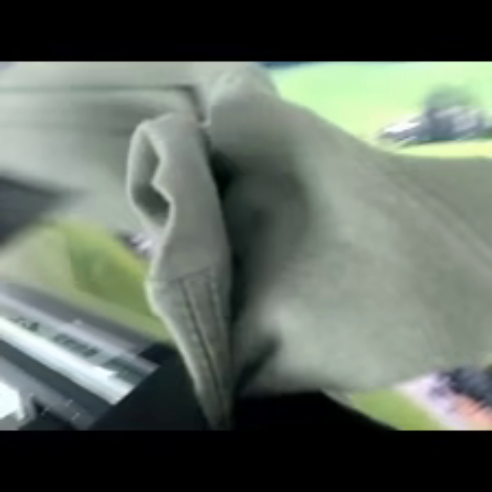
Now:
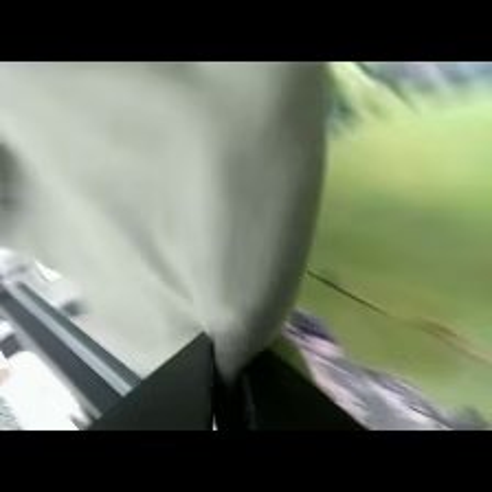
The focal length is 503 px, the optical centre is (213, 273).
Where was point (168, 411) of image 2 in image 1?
on the gripper
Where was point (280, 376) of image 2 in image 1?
on the gripper
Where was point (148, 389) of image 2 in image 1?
on the gripper
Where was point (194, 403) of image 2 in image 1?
on the gripper
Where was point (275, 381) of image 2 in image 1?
on the gripper
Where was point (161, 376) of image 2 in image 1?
on the gripper
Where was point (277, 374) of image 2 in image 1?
on the gripper
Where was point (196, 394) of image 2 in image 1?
on the gripper
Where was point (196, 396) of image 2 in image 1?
on the gripper
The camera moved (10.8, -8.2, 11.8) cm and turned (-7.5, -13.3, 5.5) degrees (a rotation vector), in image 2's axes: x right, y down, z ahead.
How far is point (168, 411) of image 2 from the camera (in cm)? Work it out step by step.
Same point in image 1: it moves with the camera, so can't triangulate
Estimated depth ≈ 10.5 cm
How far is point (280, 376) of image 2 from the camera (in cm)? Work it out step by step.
Same point in image 1: it moves with the camera, so can't triangulate
Estimated depth ≈ 12.4 cm
